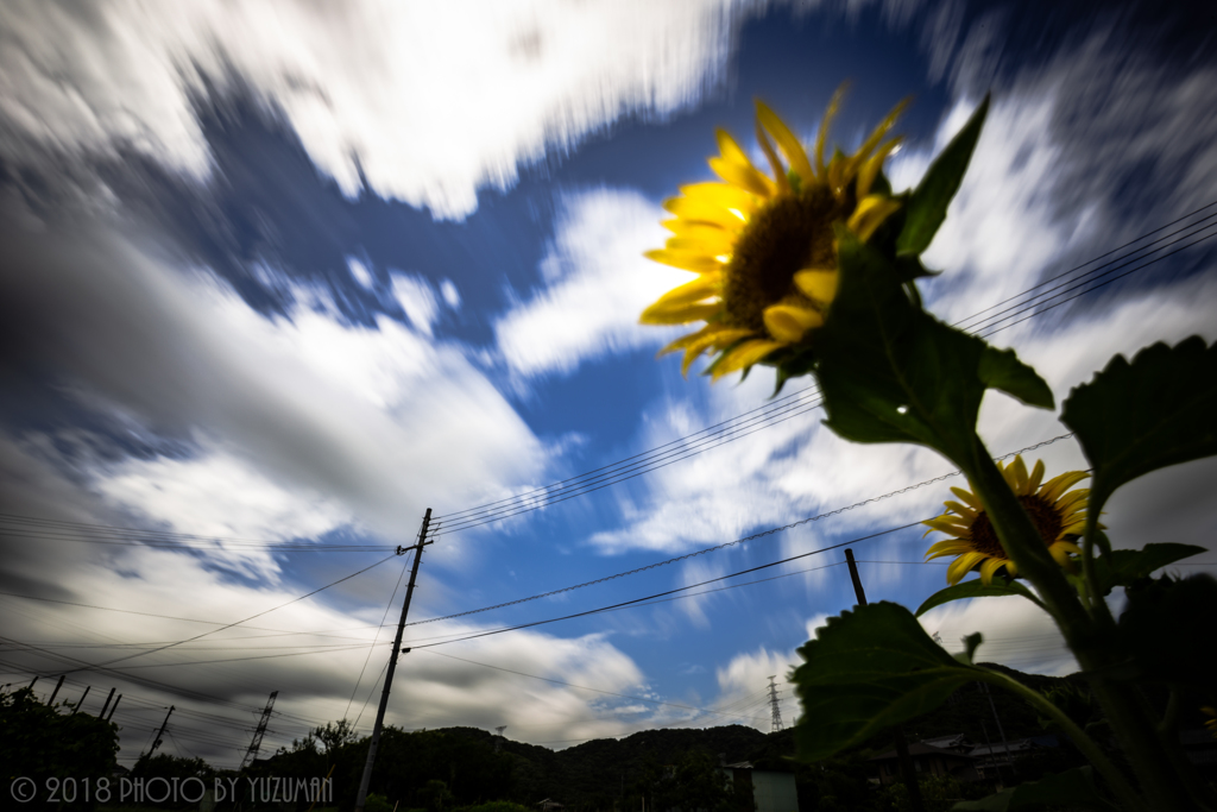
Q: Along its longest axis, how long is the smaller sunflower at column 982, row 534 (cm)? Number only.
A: 16.5
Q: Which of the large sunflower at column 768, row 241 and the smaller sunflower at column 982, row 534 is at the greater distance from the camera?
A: smaller sunflower
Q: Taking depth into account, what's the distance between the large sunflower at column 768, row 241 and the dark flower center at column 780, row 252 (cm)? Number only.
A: 1.1
